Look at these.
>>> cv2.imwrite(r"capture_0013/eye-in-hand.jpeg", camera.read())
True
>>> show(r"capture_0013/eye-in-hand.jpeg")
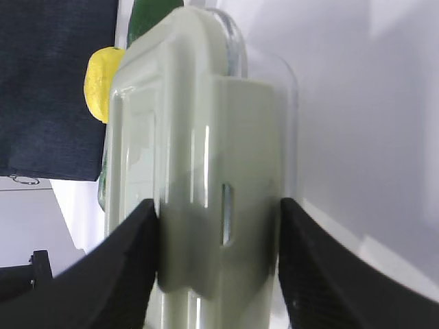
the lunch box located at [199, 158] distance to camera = 9.7cm
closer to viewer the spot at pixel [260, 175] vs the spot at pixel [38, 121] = The spot at pixel [260, 175]
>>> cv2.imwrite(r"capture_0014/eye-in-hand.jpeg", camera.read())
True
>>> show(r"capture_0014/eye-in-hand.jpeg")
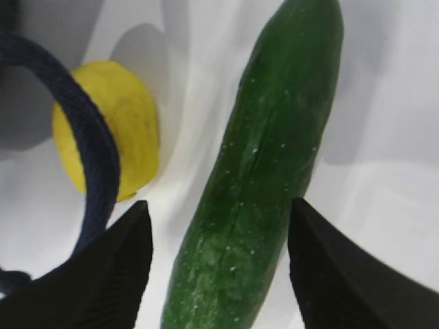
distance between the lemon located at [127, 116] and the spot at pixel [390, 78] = 13.4cm
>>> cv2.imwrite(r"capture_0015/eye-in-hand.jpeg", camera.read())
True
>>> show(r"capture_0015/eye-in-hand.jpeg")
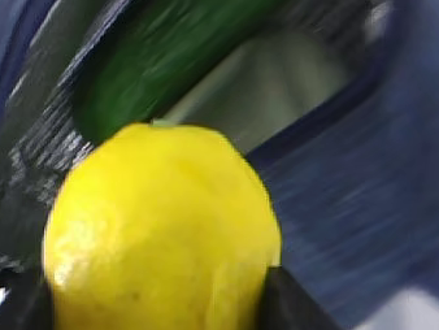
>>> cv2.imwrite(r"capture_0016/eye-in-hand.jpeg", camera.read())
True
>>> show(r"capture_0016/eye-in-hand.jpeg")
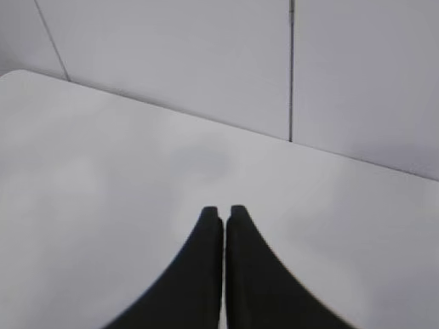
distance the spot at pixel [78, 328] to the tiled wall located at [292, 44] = 34.2cm
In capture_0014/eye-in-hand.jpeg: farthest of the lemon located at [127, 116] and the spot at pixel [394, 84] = The lemon located at [127, 116]
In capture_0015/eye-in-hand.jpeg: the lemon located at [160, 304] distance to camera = 10.5cm
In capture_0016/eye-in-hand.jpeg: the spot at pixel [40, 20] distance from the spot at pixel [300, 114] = 41.4cm
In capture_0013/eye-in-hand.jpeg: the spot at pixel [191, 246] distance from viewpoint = 9.7cm
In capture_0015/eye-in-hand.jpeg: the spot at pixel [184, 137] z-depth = 12.2cm
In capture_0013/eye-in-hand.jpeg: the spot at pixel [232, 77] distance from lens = 9.7cm
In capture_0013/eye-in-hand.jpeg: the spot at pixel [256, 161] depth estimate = 10.1cm
